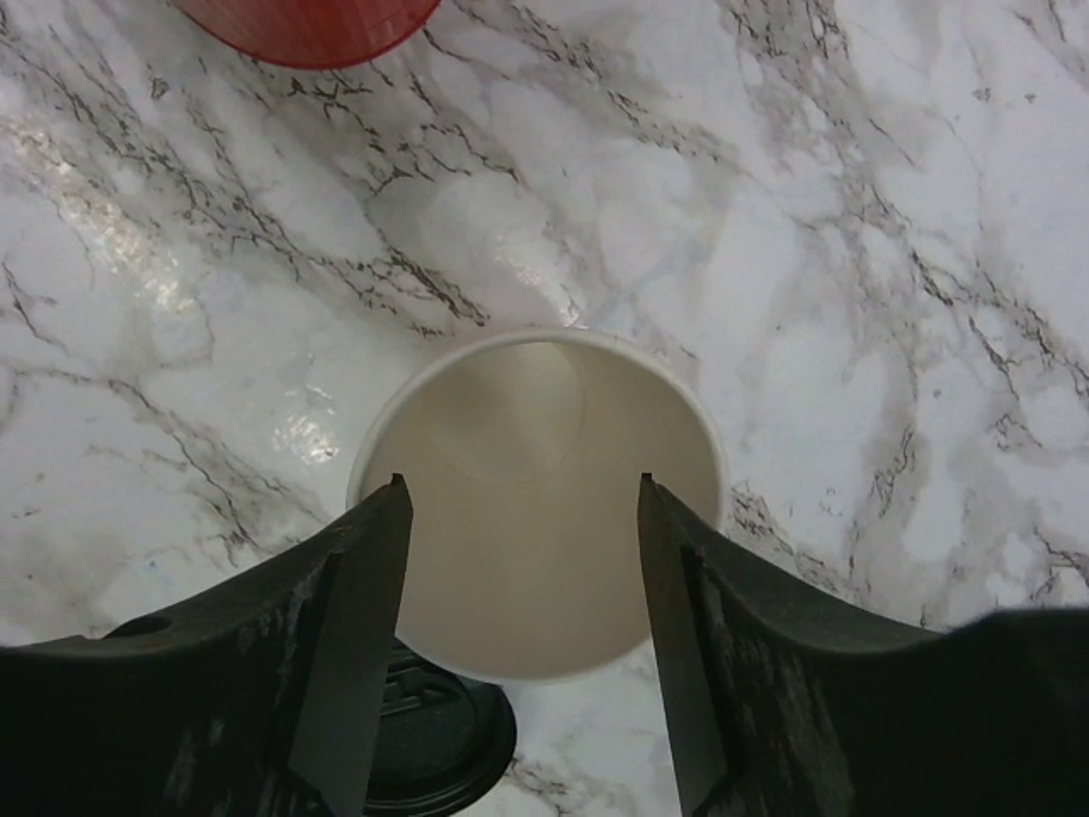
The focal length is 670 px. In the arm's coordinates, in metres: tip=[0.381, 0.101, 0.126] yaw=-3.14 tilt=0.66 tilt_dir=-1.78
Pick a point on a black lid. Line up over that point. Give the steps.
Black lid: at (436, 753)
Going straight down, the gripper lands at: (486, 401)
Offset right in the picture ≈ -0.026 m
Offset up in the picture ≈ -0.157 m
Picture right, in the arm's axes = (cos(yaw), sin(yaw)) = (cos(-3.14), sin(-3.14)) = (-1.000, -0.002)
Picture up, in the arm's axes = (-sin(yaw), cos(yaw)) = (0.002, -1.000)
Move = offset right × picture right + offset up × picture up = -0.026 × (-1.000, -0.002) + (-0.157) × (0.002, -1.000) = (0.026, 0.157) m
Goal = tip + move = (0.381, 0.101) + (0.026, 0.157) = (0.407, 0.258) m
Distance to move = √(0.026² + 0.157²) = 0.159 m
Lined up before the move (within 0.02 m)? 0.159 ≥ 0.02, so no
